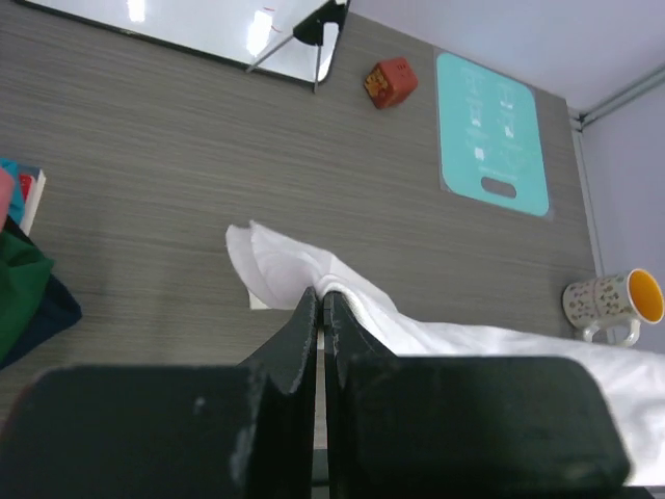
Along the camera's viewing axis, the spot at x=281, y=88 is 606 millimeters out.
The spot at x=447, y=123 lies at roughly 727 millimeters from the camera.
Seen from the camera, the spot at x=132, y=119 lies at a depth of 506 millimeters.
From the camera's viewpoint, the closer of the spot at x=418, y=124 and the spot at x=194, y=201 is the spot at x=194, y=201.
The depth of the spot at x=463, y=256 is 657 millimeters.
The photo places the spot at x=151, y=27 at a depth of 528 millimeters.
